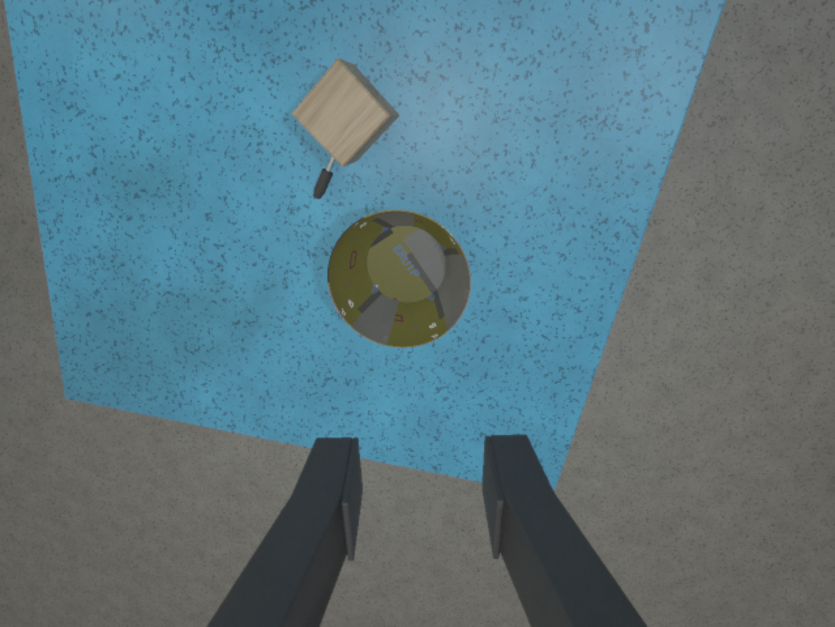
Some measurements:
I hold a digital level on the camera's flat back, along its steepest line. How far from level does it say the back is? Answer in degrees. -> 23 degrees
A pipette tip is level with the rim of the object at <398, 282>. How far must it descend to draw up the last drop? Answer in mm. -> 51 mm
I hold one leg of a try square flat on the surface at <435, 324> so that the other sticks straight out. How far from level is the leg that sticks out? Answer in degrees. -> 21 degrees
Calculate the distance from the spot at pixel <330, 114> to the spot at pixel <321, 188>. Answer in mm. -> 80 mm
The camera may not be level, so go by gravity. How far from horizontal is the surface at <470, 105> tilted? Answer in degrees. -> 0 degrees
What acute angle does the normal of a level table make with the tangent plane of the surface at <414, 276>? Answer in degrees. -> 90 degrees
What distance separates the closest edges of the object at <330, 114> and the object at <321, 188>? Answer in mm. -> 7 mm
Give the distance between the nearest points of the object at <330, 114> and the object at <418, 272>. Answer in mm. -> 42 mm
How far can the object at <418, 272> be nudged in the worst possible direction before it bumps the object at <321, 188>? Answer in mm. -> 53 mm
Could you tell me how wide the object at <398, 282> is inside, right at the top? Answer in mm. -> 120 mm
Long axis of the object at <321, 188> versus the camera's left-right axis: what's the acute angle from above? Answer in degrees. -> 62 degrees
